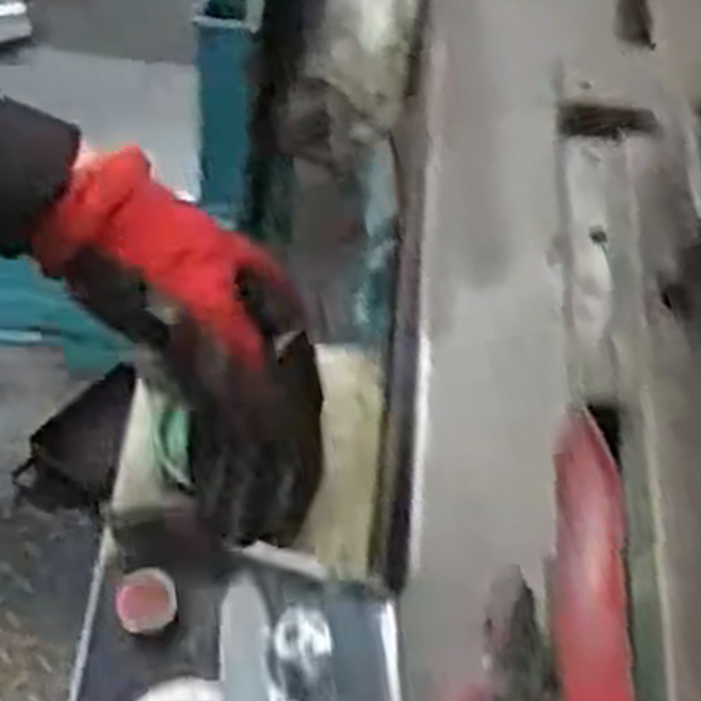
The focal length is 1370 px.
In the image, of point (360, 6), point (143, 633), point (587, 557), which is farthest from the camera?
point (360, 6)

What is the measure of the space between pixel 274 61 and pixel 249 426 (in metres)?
0.99

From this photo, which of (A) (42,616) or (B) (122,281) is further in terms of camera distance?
(A) (42,616)

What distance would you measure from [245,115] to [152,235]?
103.9 cm

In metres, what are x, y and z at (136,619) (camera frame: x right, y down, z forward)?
(-0.103, 0.129, 0.666)

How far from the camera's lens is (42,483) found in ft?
5.71

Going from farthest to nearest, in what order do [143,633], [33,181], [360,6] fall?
[360,6] > [143,633] > [33,181]

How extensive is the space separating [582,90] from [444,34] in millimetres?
140

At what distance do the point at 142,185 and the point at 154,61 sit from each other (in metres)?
1.02

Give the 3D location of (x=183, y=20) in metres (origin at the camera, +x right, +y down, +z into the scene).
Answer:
(-0.183, -0.362, 1.474)

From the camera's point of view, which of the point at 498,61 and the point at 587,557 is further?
the point at 498,61

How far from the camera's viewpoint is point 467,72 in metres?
0.92

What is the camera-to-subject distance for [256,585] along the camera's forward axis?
2.096 ft

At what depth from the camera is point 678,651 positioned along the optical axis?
1.719ft

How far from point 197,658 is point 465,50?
46.4cm

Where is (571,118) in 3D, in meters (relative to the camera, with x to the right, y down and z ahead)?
(0.129, -0.135, 0.799)

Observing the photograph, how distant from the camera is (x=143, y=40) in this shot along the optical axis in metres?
1.47

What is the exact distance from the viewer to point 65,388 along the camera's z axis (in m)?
1.76

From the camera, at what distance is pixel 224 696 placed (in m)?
0.63

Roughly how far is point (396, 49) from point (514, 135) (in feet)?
0.80

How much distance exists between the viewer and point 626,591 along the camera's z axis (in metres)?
0.57

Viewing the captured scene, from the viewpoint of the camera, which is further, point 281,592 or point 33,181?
point 281,592

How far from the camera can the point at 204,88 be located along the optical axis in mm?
1485
